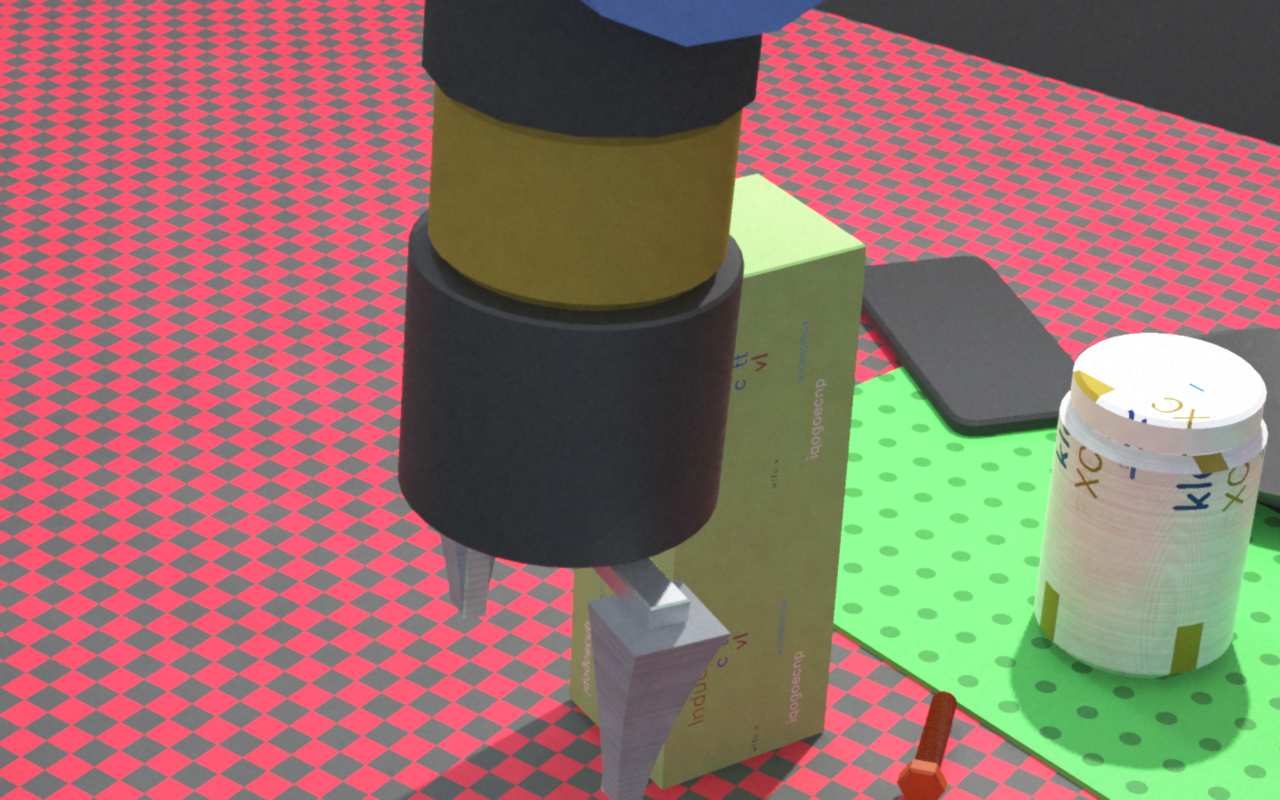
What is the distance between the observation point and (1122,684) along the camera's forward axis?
108.1 cm

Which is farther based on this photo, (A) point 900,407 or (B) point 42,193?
(B) point 42,193

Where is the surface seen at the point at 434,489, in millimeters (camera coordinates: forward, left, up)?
(595, 44, -19)

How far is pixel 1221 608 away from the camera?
107.4 cm

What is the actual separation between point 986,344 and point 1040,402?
0.189ft

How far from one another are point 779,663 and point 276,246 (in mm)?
474

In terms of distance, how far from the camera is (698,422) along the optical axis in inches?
23.17

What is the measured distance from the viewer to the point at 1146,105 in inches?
139.45

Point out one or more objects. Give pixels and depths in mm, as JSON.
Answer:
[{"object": "phone", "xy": [968, 344], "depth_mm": 1305}]

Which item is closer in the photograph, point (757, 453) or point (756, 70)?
point (756, 70)

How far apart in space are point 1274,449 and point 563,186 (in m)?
0.753

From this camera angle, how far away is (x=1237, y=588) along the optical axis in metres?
1.080

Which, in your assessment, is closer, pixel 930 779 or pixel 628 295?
pixel 628 295

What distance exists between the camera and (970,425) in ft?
4.071

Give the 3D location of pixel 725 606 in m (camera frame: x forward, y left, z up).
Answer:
(0.989, -0.031, -0.074)

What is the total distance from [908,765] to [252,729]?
246mm

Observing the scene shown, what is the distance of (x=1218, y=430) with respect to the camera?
102.9 centimetres

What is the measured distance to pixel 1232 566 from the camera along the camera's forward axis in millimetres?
1066
